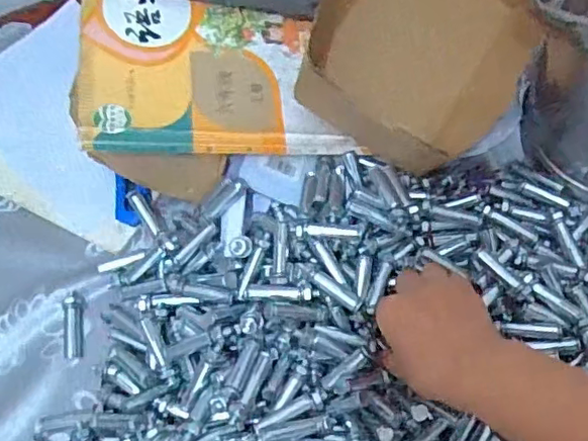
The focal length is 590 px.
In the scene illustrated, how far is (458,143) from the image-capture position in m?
0.487

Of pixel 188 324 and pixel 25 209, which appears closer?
pixel 188 324

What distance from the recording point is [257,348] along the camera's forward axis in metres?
0.426

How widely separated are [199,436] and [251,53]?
30.8 cm

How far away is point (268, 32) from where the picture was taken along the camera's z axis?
1.711 ft

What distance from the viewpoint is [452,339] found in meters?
0.346

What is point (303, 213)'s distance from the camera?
46.8 cm

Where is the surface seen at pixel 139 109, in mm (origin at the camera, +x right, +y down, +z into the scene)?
(-117, -84, 477)

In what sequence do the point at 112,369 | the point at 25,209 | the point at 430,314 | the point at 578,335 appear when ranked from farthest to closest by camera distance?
1. the point at 25,209
2. the point at 112,369
3. the point at 578,335
4. the point at 430,314

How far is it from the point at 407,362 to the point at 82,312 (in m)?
0.272

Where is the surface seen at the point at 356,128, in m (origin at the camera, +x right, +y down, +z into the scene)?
(0.051, -0.074, 0.485)

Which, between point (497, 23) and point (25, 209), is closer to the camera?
point (497, 23)

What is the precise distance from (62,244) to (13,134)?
11.8 cm

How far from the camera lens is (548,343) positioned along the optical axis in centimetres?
42.8

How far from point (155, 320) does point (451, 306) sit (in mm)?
225

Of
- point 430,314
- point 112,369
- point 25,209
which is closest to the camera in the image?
point 430,314

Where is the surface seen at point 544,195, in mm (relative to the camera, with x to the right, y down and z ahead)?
(206, -21, 476)

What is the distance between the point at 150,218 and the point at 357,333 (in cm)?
20.1

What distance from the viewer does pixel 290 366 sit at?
0.427 meters

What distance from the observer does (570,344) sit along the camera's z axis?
42.1cm

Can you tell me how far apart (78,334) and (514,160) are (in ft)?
1.263

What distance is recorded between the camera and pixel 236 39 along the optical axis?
0.515m

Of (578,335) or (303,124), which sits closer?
(578,335)
